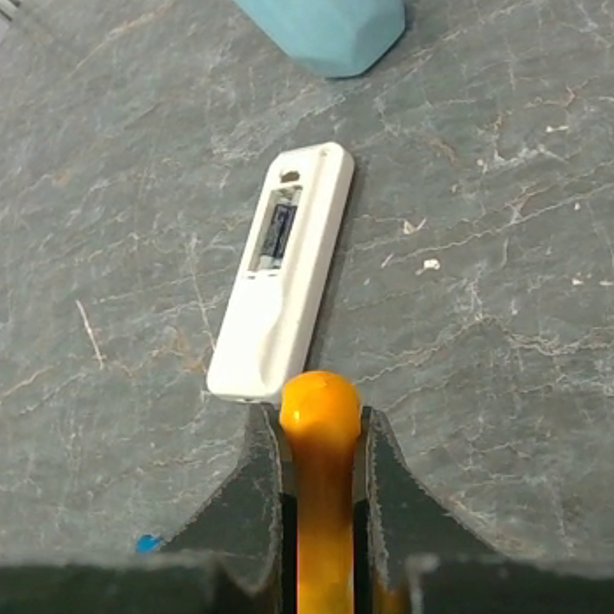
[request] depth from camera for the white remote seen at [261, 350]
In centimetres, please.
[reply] The camera is 30.2 centimetres from the white remote seen at [261, 350].
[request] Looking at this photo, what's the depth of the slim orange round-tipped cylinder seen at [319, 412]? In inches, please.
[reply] Looks like 4.8 inches.
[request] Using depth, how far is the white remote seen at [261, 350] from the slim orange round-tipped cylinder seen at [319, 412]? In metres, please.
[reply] 0.182 metres or so.
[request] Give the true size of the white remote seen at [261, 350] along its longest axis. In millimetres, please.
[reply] I'd put the white remote seen at [261, 350] at 129 millimetres.
